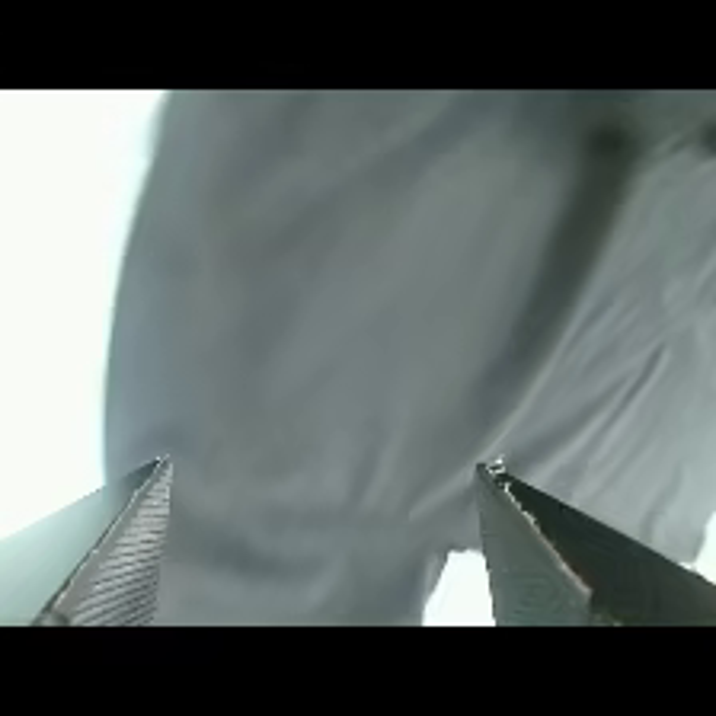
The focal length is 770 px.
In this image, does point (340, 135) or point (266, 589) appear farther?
point (266, 589)

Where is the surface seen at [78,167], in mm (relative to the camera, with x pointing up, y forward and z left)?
(50, 189, 63)

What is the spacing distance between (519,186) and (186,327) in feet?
0.486

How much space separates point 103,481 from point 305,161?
0.390ft

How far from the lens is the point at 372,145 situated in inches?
9.65

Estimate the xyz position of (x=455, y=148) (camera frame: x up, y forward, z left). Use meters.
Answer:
(0.078, 0.270, -0.043)

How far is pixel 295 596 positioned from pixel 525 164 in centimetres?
21.2

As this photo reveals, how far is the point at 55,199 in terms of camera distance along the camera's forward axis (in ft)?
0.623

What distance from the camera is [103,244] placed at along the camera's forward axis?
20.4cm

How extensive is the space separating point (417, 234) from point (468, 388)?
95mm

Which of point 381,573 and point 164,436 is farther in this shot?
point 381,573

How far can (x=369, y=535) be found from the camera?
14.31 inches

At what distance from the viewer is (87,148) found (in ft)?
0.618

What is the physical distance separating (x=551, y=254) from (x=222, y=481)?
6.87 inches

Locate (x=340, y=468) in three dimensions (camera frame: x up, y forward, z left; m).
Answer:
(-0.041, 0.322, -0.003)

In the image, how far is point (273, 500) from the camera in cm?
30.5

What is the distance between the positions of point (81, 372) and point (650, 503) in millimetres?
485

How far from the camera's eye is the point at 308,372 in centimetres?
28.2

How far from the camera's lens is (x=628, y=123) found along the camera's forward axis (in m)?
0.321

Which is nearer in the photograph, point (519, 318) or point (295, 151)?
point (295, 151)

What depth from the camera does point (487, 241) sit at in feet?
1.014
